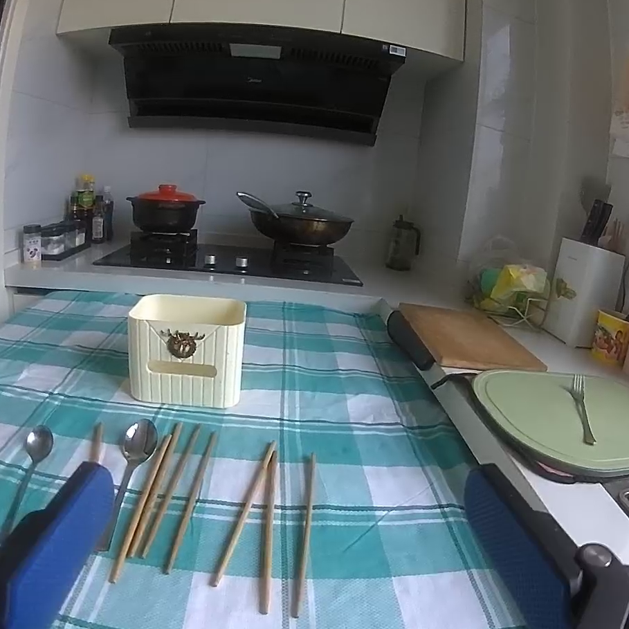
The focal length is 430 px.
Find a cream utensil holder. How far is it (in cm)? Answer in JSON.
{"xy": [184, 342], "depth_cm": 54.9}
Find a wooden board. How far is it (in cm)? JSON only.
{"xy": [461, 338], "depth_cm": 74.1}
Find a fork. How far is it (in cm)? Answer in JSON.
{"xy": [576, 379], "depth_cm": 58.6}
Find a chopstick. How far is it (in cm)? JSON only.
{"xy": [199, 476], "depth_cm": 44.4}
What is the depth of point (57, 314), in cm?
85.5
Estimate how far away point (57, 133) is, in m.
1.141
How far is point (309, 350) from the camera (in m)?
0.824
